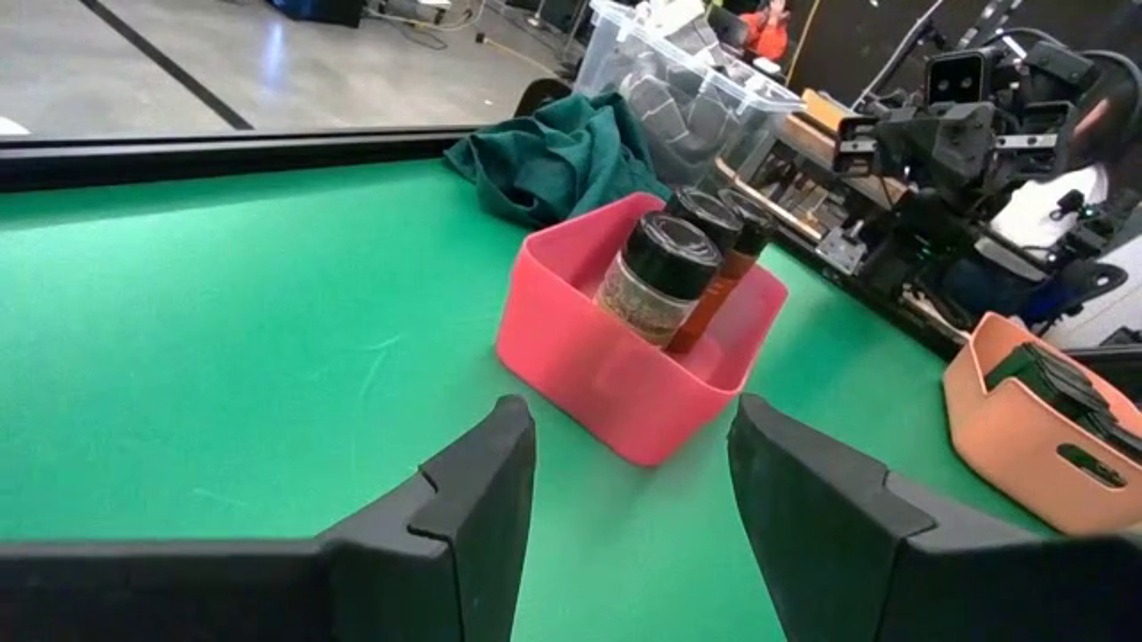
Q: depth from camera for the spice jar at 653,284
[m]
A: 0.283
